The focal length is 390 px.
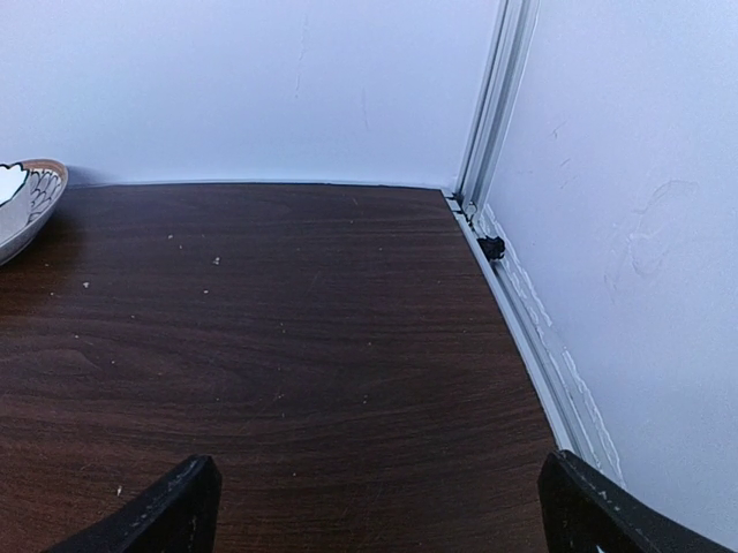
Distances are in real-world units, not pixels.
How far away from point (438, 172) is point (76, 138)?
436 mm

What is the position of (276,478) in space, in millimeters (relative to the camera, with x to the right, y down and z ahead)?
(-50, 104, 176)

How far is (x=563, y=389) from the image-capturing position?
0.282 metres

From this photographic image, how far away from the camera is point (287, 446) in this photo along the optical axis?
7.52 inches

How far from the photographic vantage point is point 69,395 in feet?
0.597

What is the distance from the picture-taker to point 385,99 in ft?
1.270

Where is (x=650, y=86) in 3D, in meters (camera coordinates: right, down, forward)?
(0.188, -0.126, 0.199)

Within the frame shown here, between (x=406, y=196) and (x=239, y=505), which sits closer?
(x=239, y=505)

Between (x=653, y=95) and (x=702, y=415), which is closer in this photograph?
(x=702, y=415)

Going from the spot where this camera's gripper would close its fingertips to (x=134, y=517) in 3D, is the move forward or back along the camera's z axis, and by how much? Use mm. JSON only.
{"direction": "back", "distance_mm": 35}

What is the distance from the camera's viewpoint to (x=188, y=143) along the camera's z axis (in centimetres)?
38.3

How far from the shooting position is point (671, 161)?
192 mm

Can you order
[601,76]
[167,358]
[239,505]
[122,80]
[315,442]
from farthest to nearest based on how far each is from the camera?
[122,80]
[601,76]
[167,358]
[315,442]
[239,505]

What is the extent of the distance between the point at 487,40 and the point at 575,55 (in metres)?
0.116

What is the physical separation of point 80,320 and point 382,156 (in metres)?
0.345

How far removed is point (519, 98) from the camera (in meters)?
0.368

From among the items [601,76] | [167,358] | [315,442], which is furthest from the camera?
[601,76]

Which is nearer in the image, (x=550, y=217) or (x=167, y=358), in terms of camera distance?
(x=167, y=358)

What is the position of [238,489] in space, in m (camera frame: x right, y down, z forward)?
(-0.068, 0.108, 0.168)

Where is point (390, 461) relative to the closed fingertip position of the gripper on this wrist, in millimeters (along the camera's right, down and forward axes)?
(7, 46, 101)

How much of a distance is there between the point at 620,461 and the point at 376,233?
278 millimetres

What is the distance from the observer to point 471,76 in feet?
1.246

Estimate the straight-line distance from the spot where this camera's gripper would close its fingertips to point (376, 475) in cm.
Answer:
10.6

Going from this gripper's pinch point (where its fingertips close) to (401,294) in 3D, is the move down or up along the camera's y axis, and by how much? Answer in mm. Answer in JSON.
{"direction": "up", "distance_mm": 39}

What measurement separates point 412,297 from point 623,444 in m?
0.196

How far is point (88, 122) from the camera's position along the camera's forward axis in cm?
33.6
